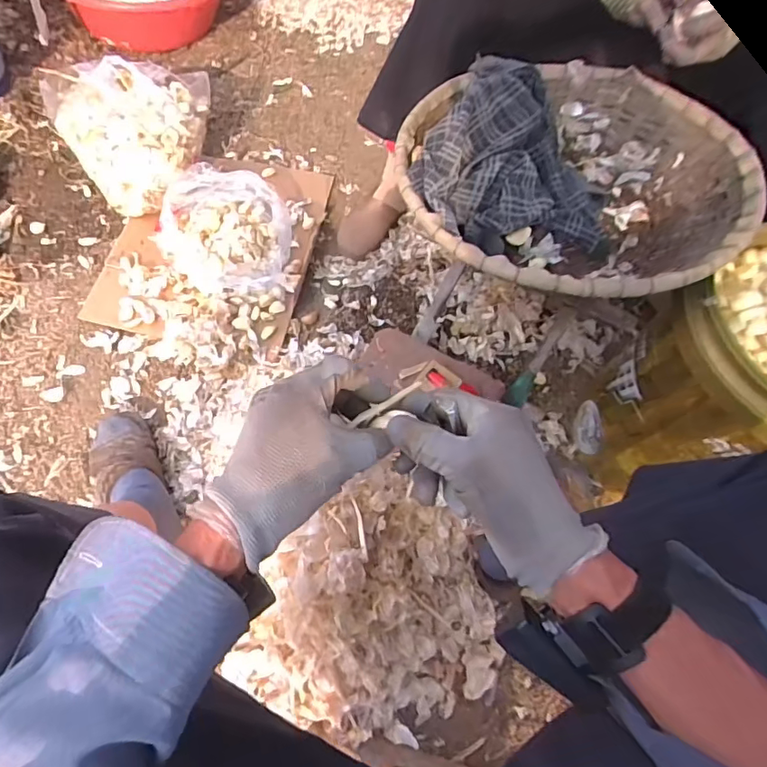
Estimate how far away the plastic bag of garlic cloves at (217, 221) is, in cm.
101.3
